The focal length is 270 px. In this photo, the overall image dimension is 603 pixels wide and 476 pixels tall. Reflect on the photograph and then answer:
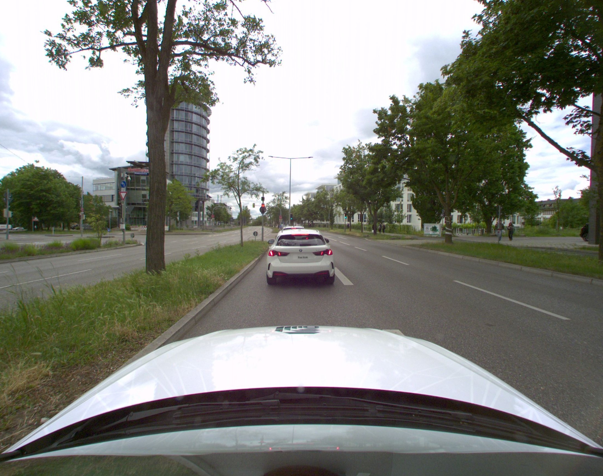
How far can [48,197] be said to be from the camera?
44.9m

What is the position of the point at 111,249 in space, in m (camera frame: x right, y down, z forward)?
(-14.11, 0.80, 19.35)

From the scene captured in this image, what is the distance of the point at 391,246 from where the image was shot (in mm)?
19339

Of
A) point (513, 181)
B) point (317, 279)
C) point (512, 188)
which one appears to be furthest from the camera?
point (512, 188)

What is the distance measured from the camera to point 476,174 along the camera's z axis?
17962 mm

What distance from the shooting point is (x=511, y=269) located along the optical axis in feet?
30.2

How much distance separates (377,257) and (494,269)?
14.8 ft

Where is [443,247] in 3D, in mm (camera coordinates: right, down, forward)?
(7796, 467, 14966)

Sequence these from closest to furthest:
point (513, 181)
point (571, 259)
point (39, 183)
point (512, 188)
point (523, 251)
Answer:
point (571, 259) → point (523, 251) → point (513, 181) → point (512, 188) → point (39, 183)

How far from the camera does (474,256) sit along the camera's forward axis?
1159 cm

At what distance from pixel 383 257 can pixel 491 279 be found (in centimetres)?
552

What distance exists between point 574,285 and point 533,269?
1.95 meters

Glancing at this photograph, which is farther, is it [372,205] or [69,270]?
[372,205]

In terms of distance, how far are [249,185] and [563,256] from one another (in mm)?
14030

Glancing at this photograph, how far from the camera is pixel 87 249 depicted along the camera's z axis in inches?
698

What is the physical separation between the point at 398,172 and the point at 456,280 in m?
12.3

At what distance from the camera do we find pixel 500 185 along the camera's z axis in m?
28.5

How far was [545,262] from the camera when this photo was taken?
9.17m

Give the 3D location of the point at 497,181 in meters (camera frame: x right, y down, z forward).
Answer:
(20.77, -5.98, 28.72)

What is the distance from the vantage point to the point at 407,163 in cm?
1916

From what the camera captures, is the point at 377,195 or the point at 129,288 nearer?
the point at 129,288

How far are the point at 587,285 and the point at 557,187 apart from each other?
34.6m

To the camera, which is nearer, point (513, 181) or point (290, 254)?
point (290, 254)
